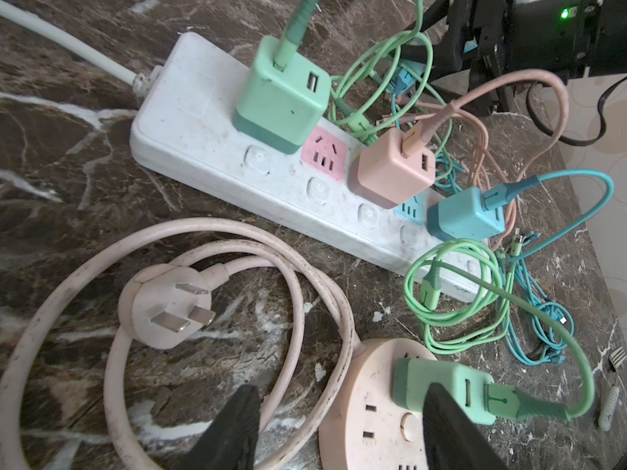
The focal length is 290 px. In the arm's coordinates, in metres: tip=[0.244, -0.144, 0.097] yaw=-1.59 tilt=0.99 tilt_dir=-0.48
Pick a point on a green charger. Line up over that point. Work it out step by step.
Green charger: pixel (278, 101)
Where the gripper would land: (246, 387)
Gap right in the image ~ -0.020 m, after correcting for the viewing angle (in raw pixels, the point is right of the landing spot)
Gap up in the image ~ 0.127 m
Image right, in the arm's axes = (cos(yaw), sin(yaw)) = (cos(-1.59), sin(-1.59)) = (-0.019, -1.000)
Image up, in the arm's axes = (-sin(yaw), cos(yaw)) = (1.000, -0.019)
Move = gap right * image right + gap up * image up = -0.020 * (-0.019, -1.000) + 0.127 * (1.000, -0.019) = (0.127, 0.018) m
Goal = tip + move = (0.244, -0.144) + (0.127, 0.018) = (0.371, -0.126) m
Length of the move = sqrt(0.127**2 + 0.018**2) = 0.128 m
Lined up already (within 0.02 m)? 0.128 >= 0.02, so no
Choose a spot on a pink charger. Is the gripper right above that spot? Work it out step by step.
Pink charger: pixel (391, 169)
Where the gripper would land: (246, 387)
Gap right in the image ~ 0.054 m
Gap up in the image ~ 0.115 m
Image right, in the arm's axes = (cos(yaw), sin(yaw)) = (cos(-1.59), sin(-1.59)) = (-0.019, -1.000)
Image up, in the arm's axes = (-sin(yaw), cos(yaw)) = (1.000, -0.019)
Move = gap right * image right + gap up * image up = 0.054 * (-0.019, -1.000) + 0.115 * (1.000, -0.019) = (0.114, -0.056) m
Goal = tip + move = (0.244, -0.144) + (0.114, -0.056) = (0.358, -0.200) m
Length of the move = sqrt(0.114**2 + (-0.056)**2) = 0.127 m
Lined up (within 0.02 m)? 0.127 >= 0.02, so no
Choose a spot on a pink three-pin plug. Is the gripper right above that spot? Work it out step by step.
Pink three-pin plug: pixel (165, 307)
Where the gripper would land: (246, 387)
Gap right in the image ~ -0.049 m
Gap up in the image ~ 0.034 m
Image right, in the arm's axes = (cos(yaw), sin(yaw)) = (cos(-1.59), sin(-1.59)) = (-0.019, -1.000)
Image up, in the arm's axes = (-sin(yaw), cos(yaw)) = (1.000, -0.019)
Move = gap right * image right + gap up * image up = -0.049 * (-0.019, -1.000) + 0.034 * (1.000, -0.019) = (0.035, 0.048) m
Goal = tip + move = (0.244, -0.144) + (0.035, 0.048) = (0.279, -0.096) m
Length of the move = sqrt(0.035**2 + 0.048**2) = 0.059 m
Lined up (within 0.02 m)? 0.059 >= 0.02, so no
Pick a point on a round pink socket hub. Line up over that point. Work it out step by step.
Round pink socket hub: pixel (377, 449)
Where the gripper would land: (246, 387)
Gap right in the image ~ 0.070 m
Gap up in the image ~ -0.032 m
Image right, in the arm's axes = (cos(yaw), sin(yaw)) = (cos(-1.59), sin(-1.59)) = (-0.019, -1.000)
Image up, in the arm's axes = (-sin(yaw), cos(yaw)) = (1.000, -0.019)
Move = gap right * image right + gap up * image up = 0.070 * (-0.019, -1.000) + (-0.032) * (1.000, -0.019) = (-0.033, -0.069) m
Goal = tip + move = (0.244, -0.144) + (-0.033, -0.069) = (0.211, -0.213) m
Length of the move = sqrt((-0.033)**2 + (-0.069)**2) = 0.076 m
Lined up already (within 0.02 m)? 0.076 >= 0.02, so no
